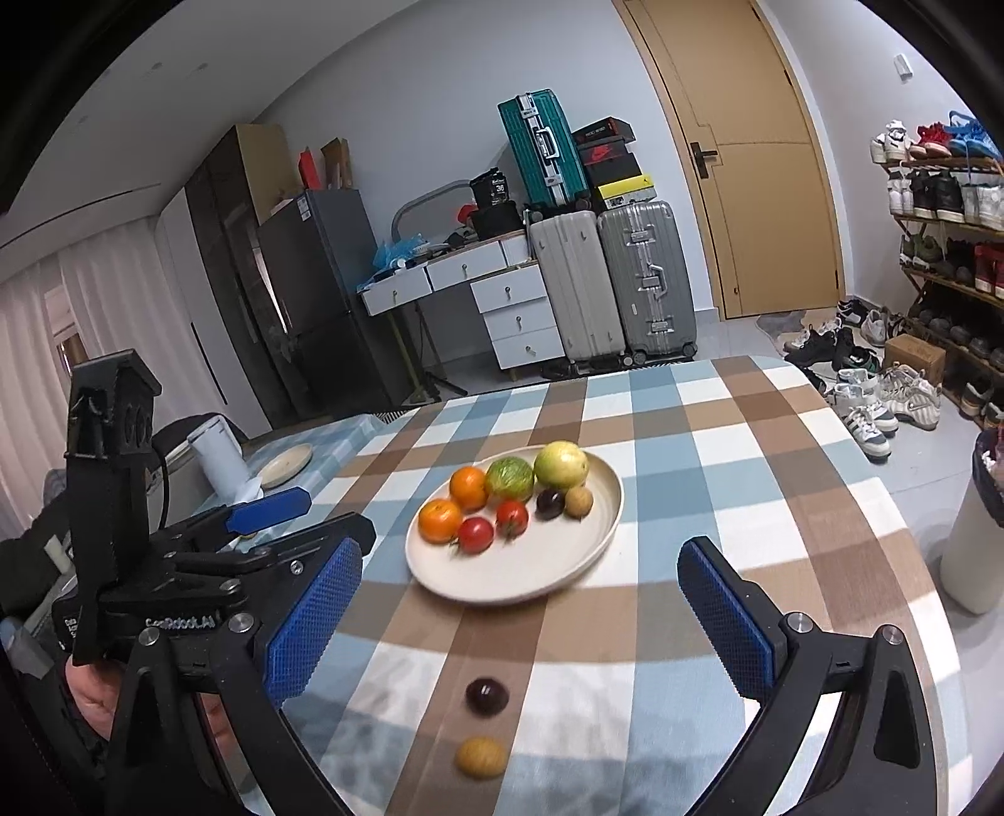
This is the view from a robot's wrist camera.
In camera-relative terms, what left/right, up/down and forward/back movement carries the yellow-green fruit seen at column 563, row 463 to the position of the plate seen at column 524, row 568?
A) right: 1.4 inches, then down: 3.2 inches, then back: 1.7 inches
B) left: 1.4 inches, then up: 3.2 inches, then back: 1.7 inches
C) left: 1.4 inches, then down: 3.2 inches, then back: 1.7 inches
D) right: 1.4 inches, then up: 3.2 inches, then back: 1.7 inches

C) left: 1.4 inches, then down: 3.2 inches, then back: 1.7 inches

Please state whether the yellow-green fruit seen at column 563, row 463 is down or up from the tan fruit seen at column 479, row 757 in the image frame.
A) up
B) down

A) up

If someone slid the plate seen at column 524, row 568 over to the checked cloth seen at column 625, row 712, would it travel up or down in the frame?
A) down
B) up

A) down

